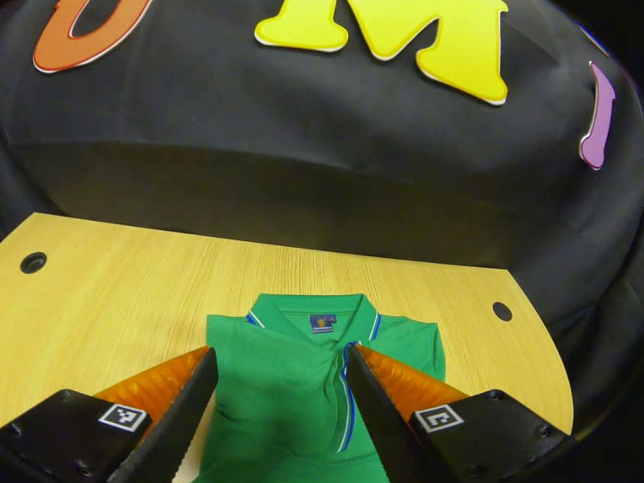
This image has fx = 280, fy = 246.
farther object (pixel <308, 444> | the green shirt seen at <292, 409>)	green shirt seen at <292, 409>
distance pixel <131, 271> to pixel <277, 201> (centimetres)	25.2
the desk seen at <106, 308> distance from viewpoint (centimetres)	25.7
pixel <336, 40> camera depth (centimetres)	23.8
